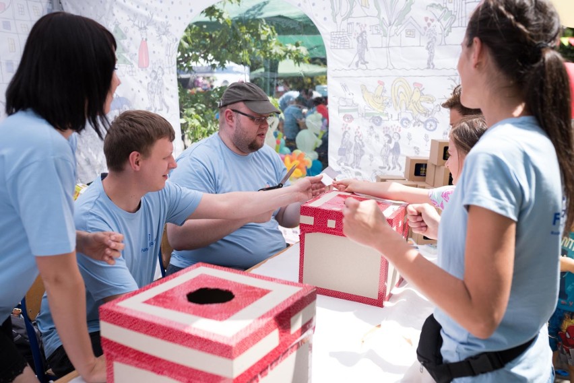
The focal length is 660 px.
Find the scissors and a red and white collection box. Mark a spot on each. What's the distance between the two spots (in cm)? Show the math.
Scissors: at (281, 180), depth ≈ 296.6 cm
Red and white collection box: at (211, 330), depth ≈ 145.0 cm
Difference across the image ≈ 38.4 cm
Depth difference = 296.6 − 145.0 = 151.6 cm
Total distance = √(difference across the image² + depth difference²) = √(38.4² + 151.6²) = 156.4 cm
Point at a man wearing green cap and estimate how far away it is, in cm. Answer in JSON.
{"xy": [229, 175], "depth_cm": 281.5}
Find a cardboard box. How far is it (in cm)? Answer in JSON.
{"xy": [343, 253], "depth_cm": 213.3}
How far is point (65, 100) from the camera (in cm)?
166.5
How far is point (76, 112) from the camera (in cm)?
168.2
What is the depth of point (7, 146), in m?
1.61
